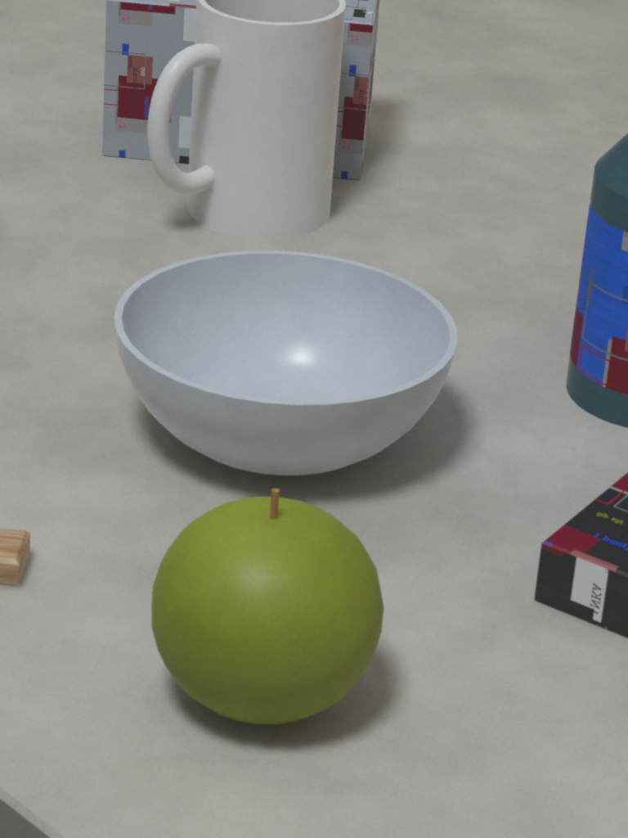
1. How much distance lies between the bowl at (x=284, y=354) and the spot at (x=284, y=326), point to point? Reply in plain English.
A straight line from the bowl at (x=284, y=354) to the spot at (x=284, y=326) would be 1.2 centimetres long.
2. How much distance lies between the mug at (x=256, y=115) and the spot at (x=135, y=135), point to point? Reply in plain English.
A straight line from the mug at (x=256, y=115) to the spot at (x=135, y=135) would be 11.6 centimetres long.
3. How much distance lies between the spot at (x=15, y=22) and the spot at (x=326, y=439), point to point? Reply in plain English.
A straight line from the spot at (x=15, y=22) to the spot at (x=326, y=439) would be 55.7 centimetres long.
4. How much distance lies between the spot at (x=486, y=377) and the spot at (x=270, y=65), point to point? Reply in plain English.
A straight line from the spot at (x=486, y=377) to the spot at (x=270, y=65) would be 18.3 centimetres long.
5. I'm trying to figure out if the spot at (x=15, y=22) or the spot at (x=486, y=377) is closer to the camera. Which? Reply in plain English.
Weighing the spot at (x=15, y=22) against the spot at (x=486, y=377) for camera distance, the nearer is the spot at (x=486, y=377).
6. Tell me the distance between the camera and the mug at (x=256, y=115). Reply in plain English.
The distance from the camera to the mug at (x=256, y=115) is 110.9 centimetres.
